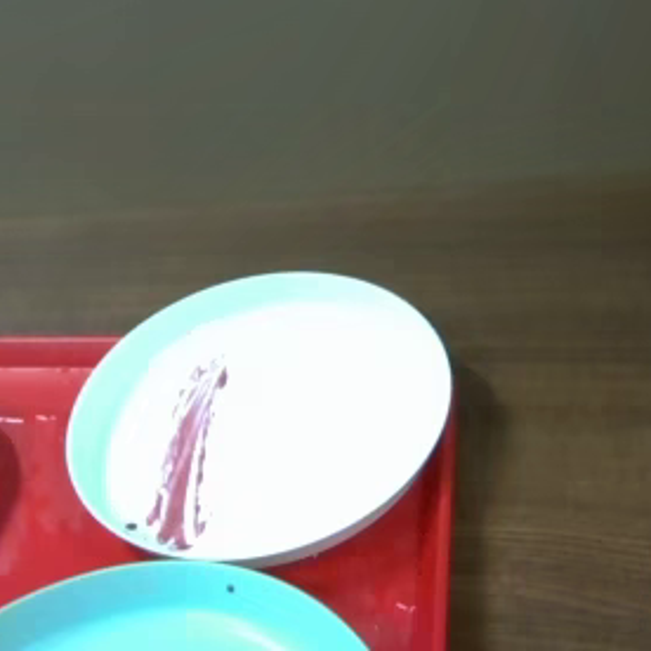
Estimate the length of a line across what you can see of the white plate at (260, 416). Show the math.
Actual size ≈ 18.0 cm
Edge pixels: (71, 419), (444, 419)
Apparent size = 444 − 71 = 373 px
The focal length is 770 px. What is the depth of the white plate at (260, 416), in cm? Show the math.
Distance = focal length × actual size ÷ apparent size = 770 × 18.0 ÷ 373 = 37.2 cm
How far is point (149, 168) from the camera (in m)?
0.663
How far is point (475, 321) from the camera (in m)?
0.444
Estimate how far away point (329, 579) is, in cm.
29.8
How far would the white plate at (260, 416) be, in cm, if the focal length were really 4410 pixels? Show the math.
Distance = focal length × actual size ÷ apparent size = 4410 × 18.0 ÷ 373 = 212.8 cm
